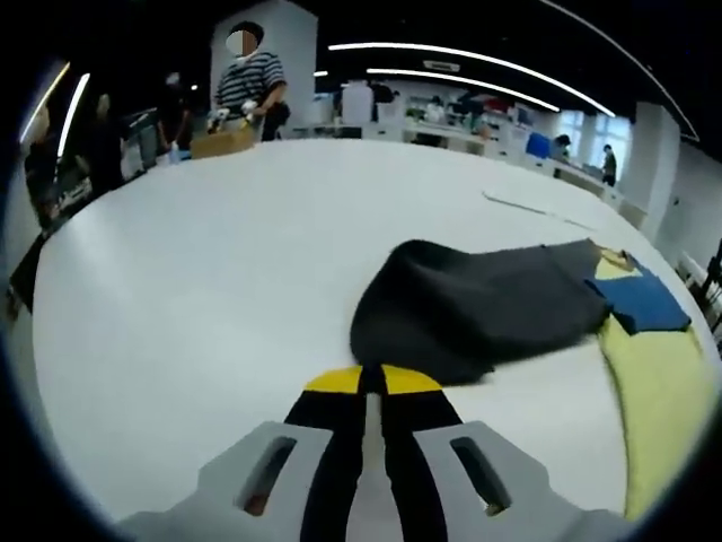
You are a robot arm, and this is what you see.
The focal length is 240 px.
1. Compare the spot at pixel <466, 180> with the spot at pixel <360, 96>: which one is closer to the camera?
the spot at pixel <466, 180>
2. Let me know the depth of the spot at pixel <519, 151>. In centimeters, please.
179.7 centimeters
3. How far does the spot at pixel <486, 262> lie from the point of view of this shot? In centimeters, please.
20.8 centimeters
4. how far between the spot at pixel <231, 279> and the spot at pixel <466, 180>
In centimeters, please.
48.5 centimeters
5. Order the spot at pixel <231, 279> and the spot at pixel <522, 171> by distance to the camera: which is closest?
the spot at pixel <231, 279>
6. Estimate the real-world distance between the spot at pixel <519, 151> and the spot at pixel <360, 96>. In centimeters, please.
161.7 centimeters
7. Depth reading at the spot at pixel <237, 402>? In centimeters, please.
9.9 centimeters
